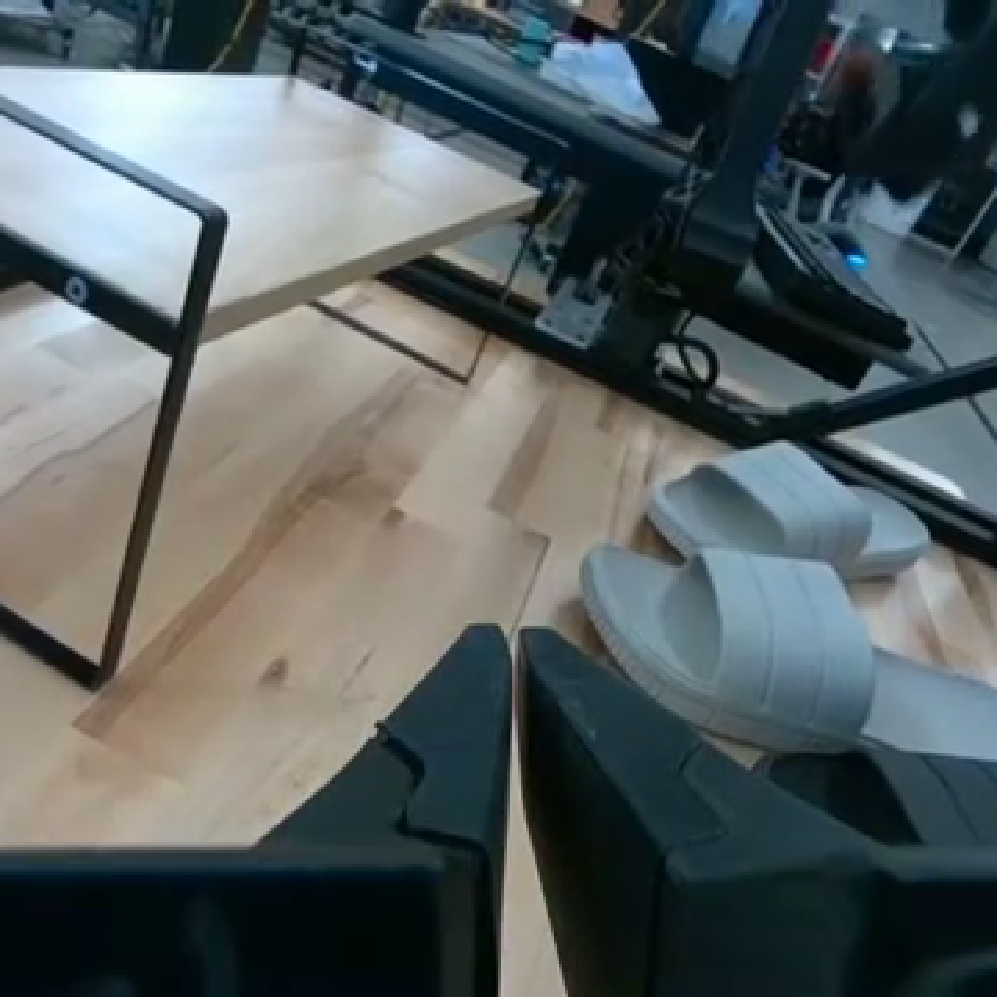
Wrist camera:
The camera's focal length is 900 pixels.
fingertip advance needed to reach the light grey slide at (735, 632) (cm) = 28.0
L/R of the light grey slide at (735, 632) w.r.t. gripper = right
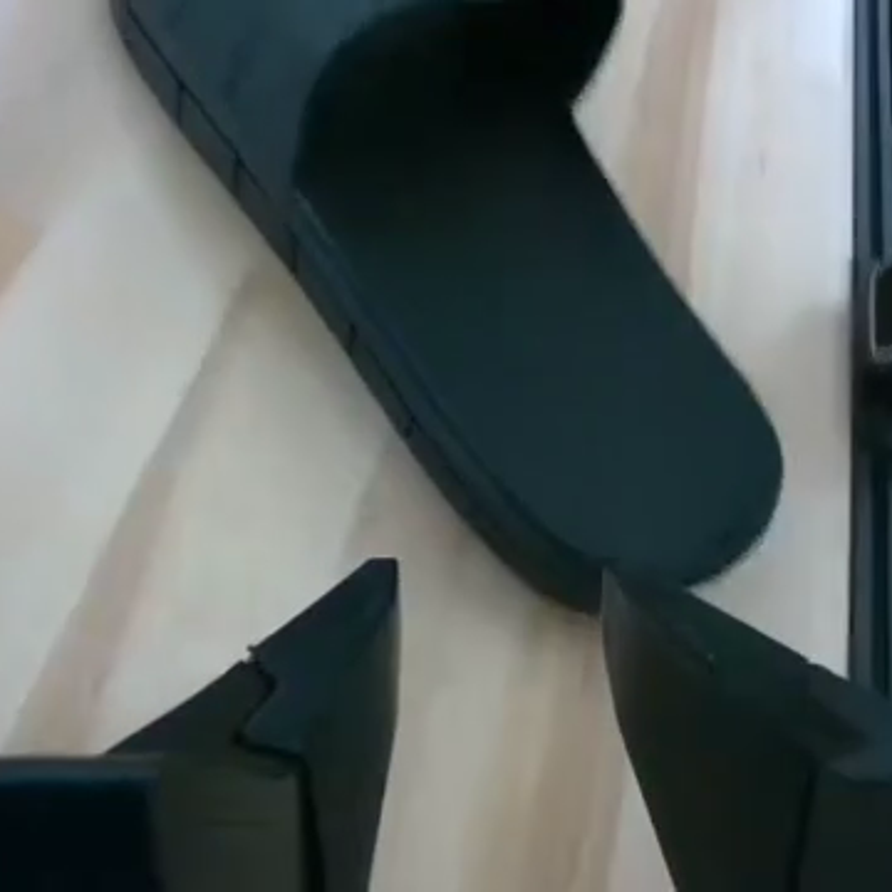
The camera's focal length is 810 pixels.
fingertip advance needed to reach the black slide at (419, 249) (cm) = 10.5
L/R of the black slide at (419, 249) w.r.t. gripper = left
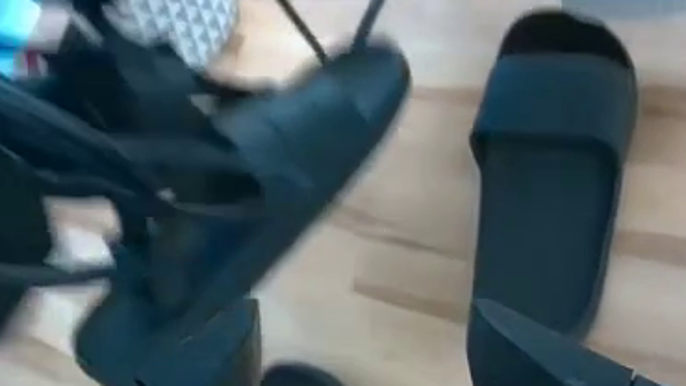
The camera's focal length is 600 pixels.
fingertip advance needed to reach the black slide at (557, 115) (cm) = 27.3
L/R of the black slide at (557, 115) w.r.t. gripper = right
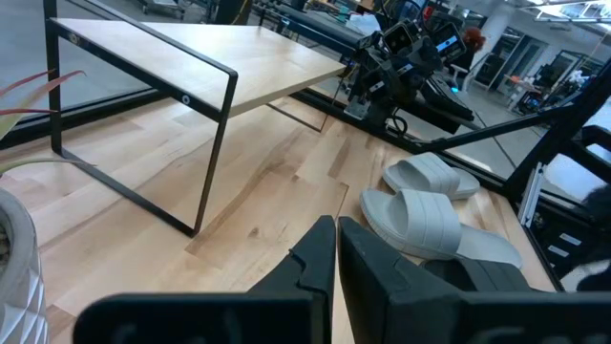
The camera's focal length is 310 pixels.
fingertip advance needed to reach the light grey slide at (412, 218) (cm) = 28.6
L/R of the potted plant at (24, 328) w.r.t. gripper = left
